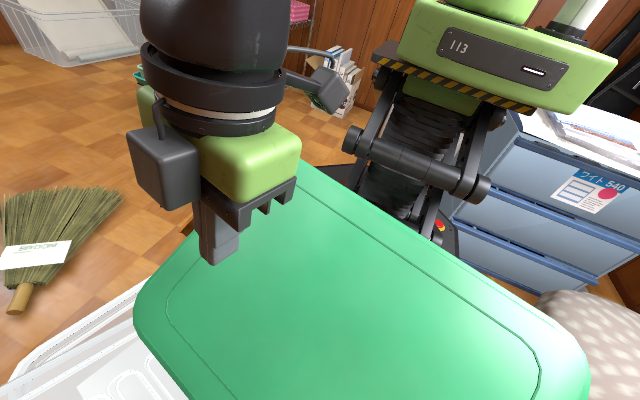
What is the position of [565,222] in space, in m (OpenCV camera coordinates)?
(0.746, 0.068, 0.807)

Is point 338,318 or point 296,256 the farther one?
point 296,256

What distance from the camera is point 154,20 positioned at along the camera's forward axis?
107mm

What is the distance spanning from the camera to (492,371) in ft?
0.73

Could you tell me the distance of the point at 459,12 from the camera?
36.5 cm

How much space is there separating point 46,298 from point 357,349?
0.84 meters

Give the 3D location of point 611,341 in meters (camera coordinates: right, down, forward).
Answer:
(0.719, 0.349, 0.655)

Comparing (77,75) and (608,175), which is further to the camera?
(77,75)

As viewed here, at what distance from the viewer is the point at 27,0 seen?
146.4 cm

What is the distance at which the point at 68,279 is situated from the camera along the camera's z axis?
2.321 feet

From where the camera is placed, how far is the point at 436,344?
23.6 centimetres

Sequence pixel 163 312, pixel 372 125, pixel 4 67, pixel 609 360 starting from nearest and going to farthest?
pixel 163 312
pixel 372 125
pixel 609 360
pixel 4 67

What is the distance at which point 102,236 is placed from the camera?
81.7 centimetres

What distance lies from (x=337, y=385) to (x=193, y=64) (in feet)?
0.86

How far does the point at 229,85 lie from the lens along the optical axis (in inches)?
4.54

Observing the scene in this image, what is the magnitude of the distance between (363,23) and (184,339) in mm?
1972

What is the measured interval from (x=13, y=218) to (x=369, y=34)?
1917mm

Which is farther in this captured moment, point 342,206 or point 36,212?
point 36,212

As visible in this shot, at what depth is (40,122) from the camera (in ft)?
3.70

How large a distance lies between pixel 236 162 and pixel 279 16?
0.07 m

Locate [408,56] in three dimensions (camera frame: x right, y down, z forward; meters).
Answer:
(0.141, -0.229, 0.425)

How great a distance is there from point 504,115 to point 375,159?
0.27m

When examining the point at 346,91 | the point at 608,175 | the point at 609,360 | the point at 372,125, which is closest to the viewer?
the point at 346,91
